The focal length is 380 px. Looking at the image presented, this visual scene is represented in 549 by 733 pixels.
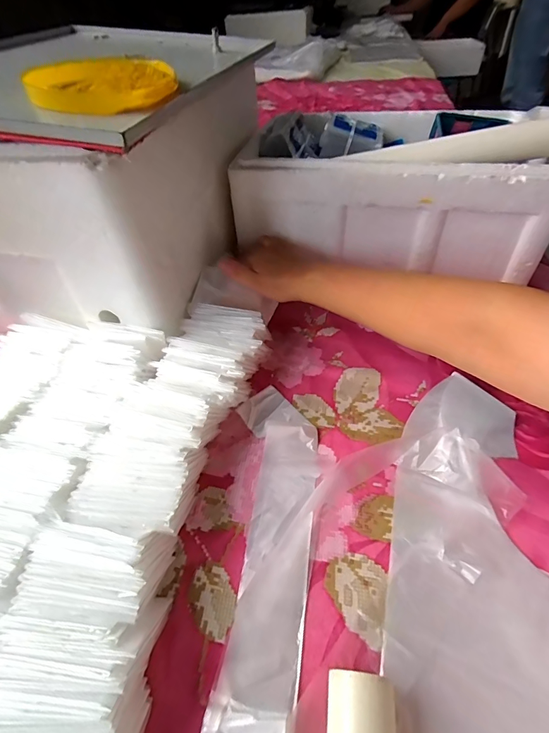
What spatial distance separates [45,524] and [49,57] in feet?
2.113

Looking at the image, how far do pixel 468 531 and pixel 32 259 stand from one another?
1.536 ft

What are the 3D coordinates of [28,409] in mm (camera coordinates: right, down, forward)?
(-236, 42, 360)

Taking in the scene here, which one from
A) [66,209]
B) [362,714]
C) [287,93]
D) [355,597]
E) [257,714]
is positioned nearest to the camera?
[362,714]

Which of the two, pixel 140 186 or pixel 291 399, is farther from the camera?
pixel 291 399

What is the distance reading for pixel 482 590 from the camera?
27.7 centimetres

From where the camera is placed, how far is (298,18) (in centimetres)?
175.5

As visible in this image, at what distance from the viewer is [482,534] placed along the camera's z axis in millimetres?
305

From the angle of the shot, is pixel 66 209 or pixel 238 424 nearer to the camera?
pixel 66 209

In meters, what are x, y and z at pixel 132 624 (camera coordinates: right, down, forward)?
(-0.092, 0.168, 0.244)

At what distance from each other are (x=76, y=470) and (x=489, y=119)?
2.239 feet

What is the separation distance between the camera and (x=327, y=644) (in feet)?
0.873

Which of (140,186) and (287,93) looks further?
(287,93)

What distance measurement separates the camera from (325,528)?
0.319 m

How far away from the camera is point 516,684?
243 mm

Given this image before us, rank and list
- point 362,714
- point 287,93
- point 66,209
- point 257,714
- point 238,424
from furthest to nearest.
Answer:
point 287,93
point 238,424
point 66,209
point 257,714
point 362,714

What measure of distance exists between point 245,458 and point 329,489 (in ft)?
0.282

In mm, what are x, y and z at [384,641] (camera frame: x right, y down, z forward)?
(77, 194, 264)

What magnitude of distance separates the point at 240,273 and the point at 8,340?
0.270 m

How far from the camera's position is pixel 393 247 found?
0.489 meters

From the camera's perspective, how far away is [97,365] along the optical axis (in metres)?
0.388

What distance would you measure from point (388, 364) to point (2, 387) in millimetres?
412

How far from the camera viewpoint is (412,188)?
0.432 m
